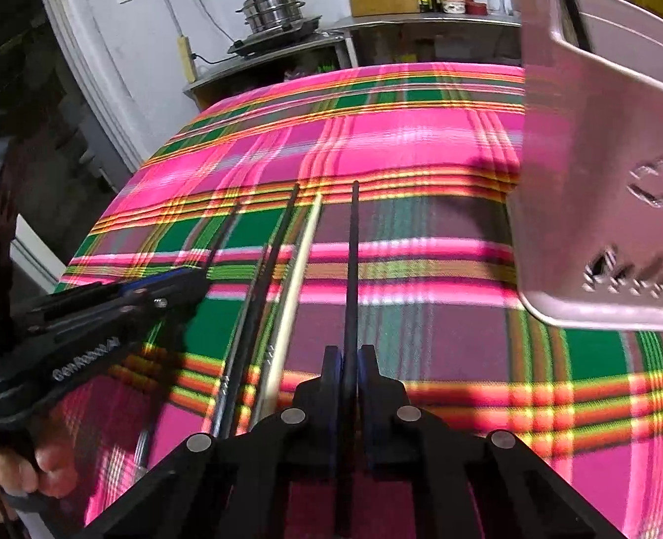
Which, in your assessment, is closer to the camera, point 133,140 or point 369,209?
point 369,209

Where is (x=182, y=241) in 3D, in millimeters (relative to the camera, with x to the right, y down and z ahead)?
(-118, -23, 221)

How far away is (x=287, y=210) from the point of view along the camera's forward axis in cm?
20.4

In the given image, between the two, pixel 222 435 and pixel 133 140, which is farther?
pixel 133 140

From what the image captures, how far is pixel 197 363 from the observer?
0.15 metres

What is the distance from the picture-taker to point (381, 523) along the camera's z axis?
3.17 inches

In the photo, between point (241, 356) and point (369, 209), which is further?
point (369, 209)

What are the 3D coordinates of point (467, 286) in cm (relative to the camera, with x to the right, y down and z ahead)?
(6.3, 0.8, 13.2)

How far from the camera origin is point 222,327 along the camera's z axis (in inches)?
6.23

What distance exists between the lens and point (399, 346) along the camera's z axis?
4.91 inches

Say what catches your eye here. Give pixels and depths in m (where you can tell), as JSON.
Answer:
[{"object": "pink holder", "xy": [634, 206]}, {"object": "pale chopstick", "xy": [293, 290], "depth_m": 0.159}]

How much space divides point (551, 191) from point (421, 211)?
85mm

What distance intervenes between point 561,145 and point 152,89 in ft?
4.50

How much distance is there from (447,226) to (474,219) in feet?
0.06

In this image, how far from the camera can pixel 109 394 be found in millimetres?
149

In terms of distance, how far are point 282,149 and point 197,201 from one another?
0.09 meters

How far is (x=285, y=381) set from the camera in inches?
5.07

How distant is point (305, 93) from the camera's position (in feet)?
1.26
